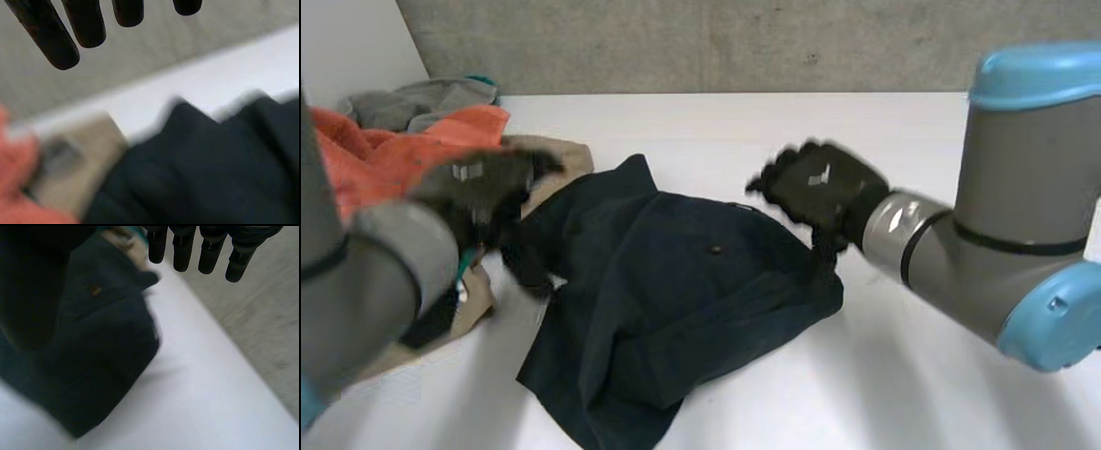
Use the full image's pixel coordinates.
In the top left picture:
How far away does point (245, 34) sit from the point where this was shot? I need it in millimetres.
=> 789 millimetres from the camera.
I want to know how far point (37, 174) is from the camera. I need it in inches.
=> Roughly 16.9 inches.
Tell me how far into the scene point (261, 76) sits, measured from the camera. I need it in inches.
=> About 26.0 inches from the camera.
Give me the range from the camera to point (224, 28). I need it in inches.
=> Around 30.4 inches.
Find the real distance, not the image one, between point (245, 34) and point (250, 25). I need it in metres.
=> Close to 0.021 metres.
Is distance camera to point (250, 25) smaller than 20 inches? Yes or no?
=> no
